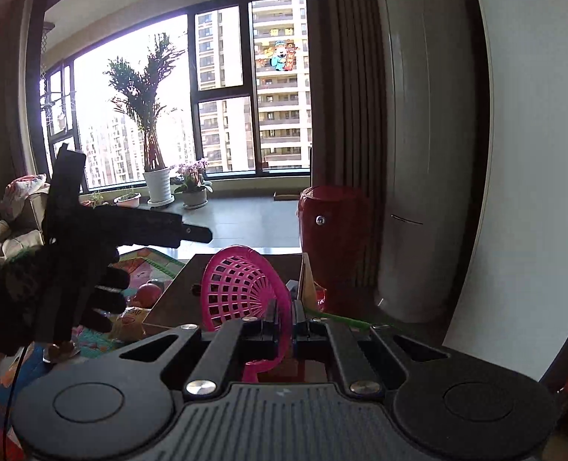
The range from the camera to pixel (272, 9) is 2.30 meters.
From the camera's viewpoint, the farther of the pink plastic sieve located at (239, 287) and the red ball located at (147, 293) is the red ball.
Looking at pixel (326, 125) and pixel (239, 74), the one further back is pixel (239, 74).
